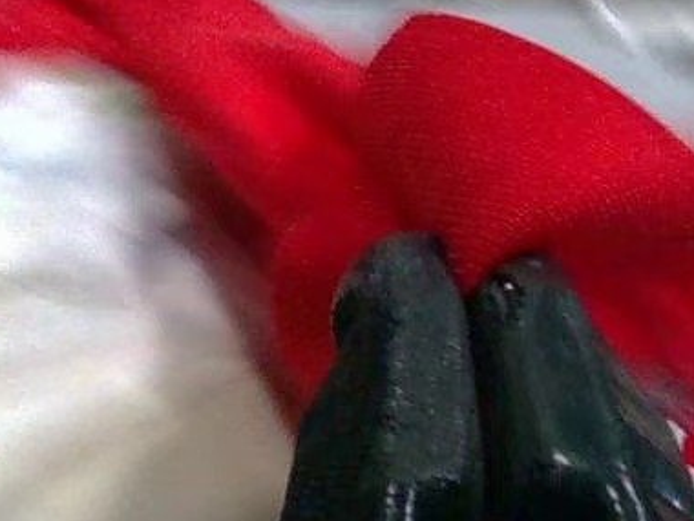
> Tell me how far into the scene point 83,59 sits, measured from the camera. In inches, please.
10.7
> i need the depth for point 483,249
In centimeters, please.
8.2
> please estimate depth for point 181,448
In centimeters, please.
17.9
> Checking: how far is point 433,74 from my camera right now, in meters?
0.108
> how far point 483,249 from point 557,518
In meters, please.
0.030
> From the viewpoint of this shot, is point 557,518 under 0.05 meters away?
Nope
